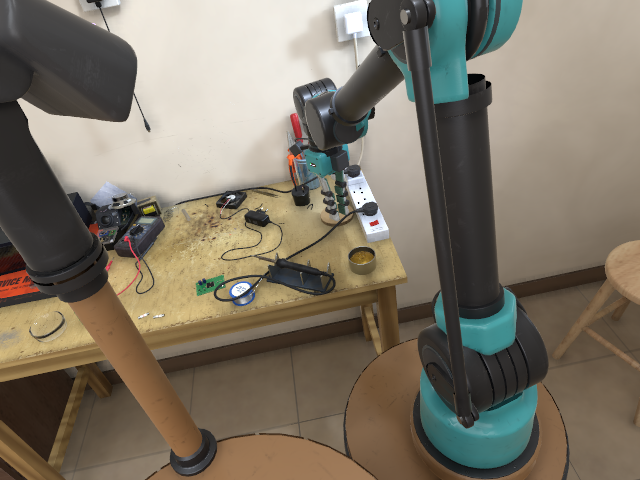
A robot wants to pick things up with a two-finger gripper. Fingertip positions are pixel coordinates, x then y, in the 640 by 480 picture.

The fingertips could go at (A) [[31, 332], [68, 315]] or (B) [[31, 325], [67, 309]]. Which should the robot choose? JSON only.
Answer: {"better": "A", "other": "slips"}

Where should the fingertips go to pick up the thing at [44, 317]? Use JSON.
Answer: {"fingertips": [[33, 344], [70, 319]]}

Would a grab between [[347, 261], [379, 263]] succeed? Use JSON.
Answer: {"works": true}

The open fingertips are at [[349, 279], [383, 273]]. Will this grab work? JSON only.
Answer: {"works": false, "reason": "slips"}

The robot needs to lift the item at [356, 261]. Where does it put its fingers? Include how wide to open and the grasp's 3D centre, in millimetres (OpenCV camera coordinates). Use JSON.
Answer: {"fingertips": [[345, 266], [381, 261]], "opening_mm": 82, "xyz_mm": [101, 55, 1080]}

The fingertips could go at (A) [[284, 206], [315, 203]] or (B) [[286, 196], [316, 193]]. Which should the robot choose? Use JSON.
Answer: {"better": "B", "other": "misses"}

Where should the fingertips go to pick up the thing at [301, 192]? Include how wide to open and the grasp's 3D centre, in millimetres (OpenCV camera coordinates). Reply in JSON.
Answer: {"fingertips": [[288, 198], [313, 192]], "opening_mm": 71, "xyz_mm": [-54, -126, 1316]}

